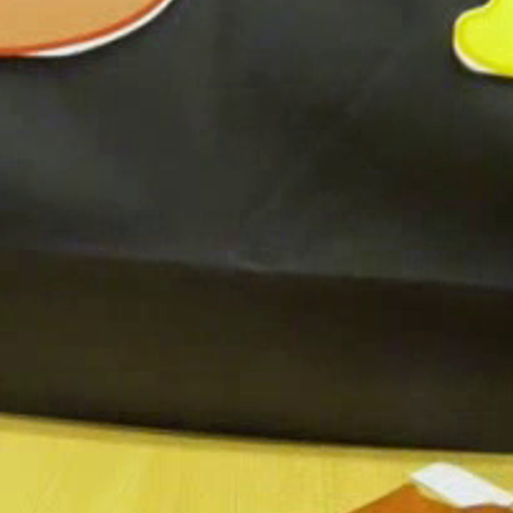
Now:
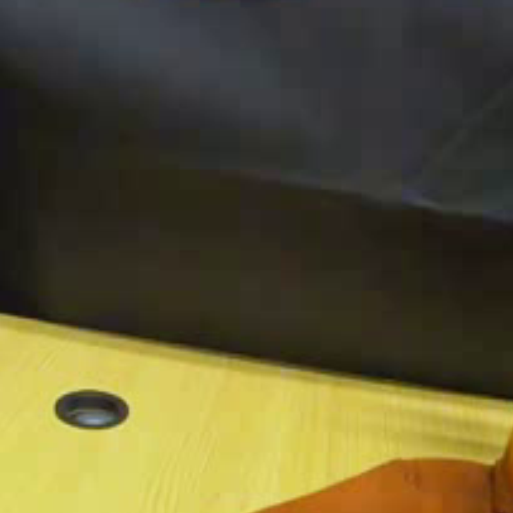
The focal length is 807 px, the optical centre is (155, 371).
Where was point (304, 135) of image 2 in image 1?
[120, 204]
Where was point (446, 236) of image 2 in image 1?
[275, 292]
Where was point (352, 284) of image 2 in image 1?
[190, 346]
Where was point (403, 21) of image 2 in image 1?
[209, 80]
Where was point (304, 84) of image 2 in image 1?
[115, 154]
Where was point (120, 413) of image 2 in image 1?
out of view
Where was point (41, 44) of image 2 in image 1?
out of view
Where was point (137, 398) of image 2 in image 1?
out of view
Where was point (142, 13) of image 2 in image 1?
out of view
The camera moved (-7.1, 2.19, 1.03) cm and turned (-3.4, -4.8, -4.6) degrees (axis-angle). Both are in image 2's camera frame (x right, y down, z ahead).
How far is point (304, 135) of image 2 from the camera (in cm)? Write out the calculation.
Match in image 1: (120, 204)
Lens distortion: too large to triangulate
Estimated depth ≈ 53.8 cm
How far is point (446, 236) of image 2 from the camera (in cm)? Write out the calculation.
Match in image 1: (275, 292)
Lens distortion: too large to triangulate
Estimated depth ≈ 55.7 cm
